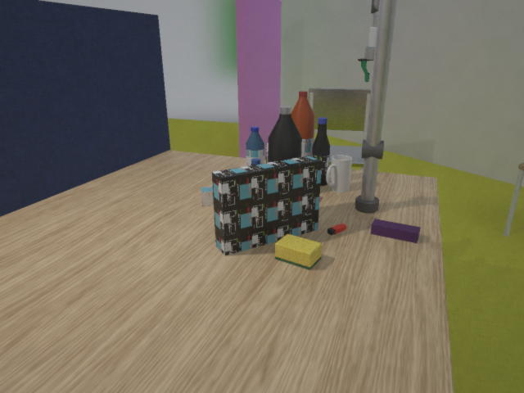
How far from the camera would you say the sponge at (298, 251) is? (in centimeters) 83.1
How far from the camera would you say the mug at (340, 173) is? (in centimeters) 125.6
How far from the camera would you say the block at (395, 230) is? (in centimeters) 95.6
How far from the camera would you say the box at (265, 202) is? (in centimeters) 90.0
